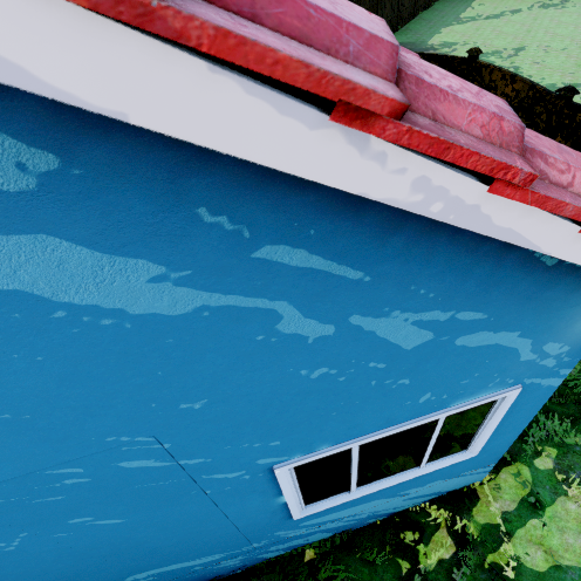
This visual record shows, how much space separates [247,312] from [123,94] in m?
0.95

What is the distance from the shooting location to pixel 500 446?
391cm

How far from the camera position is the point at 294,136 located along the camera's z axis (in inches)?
30.3

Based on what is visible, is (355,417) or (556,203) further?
(355,417)

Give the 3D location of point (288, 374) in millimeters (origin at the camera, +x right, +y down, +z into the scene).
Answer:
(-5, 426, 1877)

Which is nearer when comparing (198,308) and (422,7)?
(198,308)

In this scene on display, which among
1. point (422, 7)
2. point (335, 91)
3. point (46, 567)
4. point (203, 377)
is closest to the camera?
point (335, 91)

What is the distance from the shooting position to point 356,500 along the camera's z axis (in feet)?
12.5

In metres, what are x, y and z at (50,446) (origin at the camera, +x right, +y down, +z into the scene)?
(-1.11, 0.73, 1.77)

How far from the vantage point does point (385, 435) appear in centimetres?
271

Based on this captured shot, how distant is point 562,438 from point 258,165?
6.14 meters

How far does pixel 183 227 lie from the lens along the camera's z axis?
118 centimetres

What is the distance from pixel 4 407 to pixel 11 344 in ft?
1.24

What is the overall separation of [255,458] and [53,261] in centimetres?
183

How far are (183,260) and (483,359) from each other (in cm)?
201

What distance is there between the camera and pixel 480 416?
3.15 m

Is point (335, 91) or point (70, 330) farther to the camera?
point (70, 330)

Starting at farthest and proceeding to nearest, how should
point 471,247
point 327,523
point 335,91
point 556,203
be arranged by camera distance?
point 327,523 → point 471,247 → point 556,203 → point 335,91

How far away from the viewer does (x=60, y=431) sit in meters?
1.71

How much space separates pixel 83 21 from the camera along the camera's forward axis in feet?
1.91

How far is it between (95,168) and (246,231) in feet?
1.47

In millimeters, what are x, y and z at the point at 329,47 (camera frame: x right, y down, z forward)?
(81, -483, 767)

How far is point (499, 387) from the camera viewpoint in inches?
108
